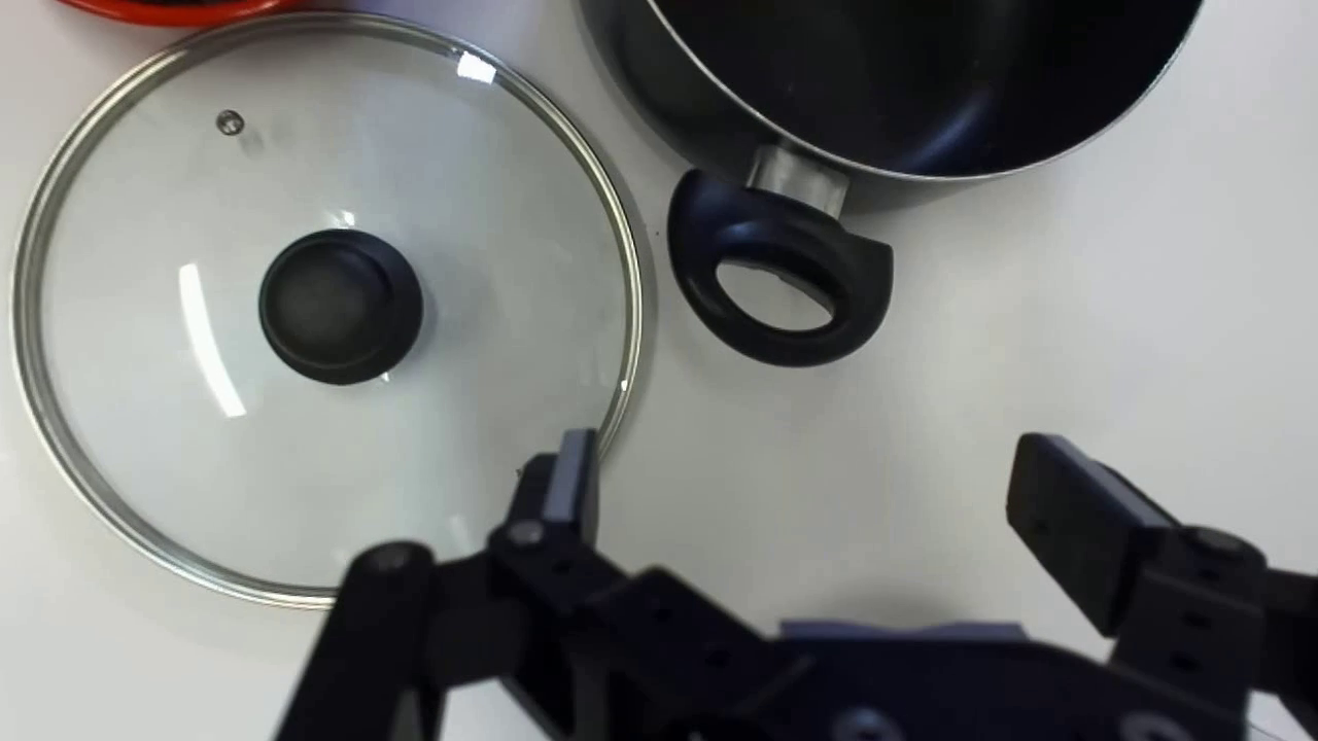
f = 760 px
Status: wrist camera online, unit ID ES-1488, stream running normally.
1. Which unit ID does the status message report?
The status message reports unit ID ES-1488.
2. The pot handle near (783, 272) is how far from the camera?
I'd estimate 0.259 m.
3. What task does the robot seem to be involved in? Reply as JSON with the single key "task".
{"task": "handling cookware on a white surface"}
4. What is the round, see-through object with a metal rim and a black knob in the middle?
A glass lid
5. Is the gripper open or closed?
The gripper is open.
6. How about the pot handle near (783, 272), does it exceed 0.033 m across?
Yes.
